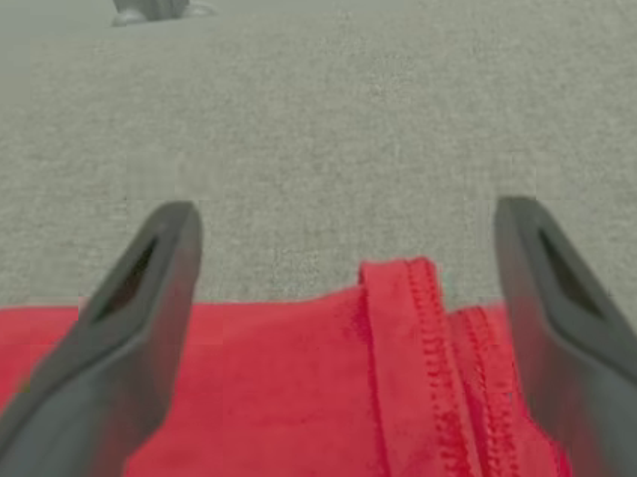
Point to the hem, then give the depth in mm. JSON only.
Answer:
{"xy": [432, 422], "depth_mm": 168}

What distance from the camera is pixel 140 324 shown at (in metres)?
0.086

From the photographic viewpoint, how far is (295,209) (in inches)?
10.10

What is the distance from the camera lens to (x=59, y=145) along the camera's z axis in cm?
30.4

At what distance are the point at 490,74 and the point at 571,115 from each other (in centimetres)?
4.4

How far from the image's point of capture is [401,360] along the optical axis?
7.02 inches

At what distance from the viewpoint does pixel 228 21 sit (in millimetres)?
398

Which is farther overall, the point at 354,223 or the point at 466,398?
the point at 354,223

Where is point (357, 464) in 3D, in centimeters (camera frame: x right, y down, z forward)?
(0.9, 5.0, 17.1)

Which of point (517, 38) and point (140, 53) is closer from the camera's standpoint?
point (517, 38)

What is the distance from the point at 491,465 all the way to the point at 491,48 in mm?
217

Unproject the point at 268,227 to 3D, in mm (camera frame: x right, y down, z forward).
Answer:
(-16, -4, 251)

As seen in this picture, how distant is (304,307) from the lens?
0.202 metres

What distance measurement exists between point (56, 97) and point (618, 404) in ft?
1.037

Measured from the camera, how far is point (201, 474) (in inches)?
6.89

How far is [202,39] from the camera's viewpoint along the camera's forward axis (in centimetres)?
37.8

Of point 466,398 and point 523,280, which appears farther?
point 466,398

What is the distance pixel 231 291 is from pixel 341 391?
6.3cm
